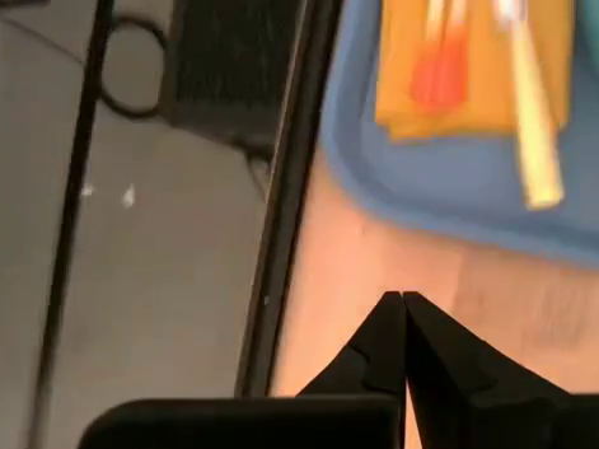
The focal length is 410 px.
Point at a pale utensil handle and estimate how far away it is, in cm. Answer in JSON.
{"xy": [541, 176], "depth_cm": 22.8}
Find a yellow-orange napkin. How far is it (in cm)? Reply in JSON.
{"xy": [485, 115], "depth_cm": 24.3}
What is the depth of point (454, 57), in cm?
24.3
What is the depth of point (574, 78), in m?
0.24
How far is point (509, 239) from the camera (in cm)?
22.9
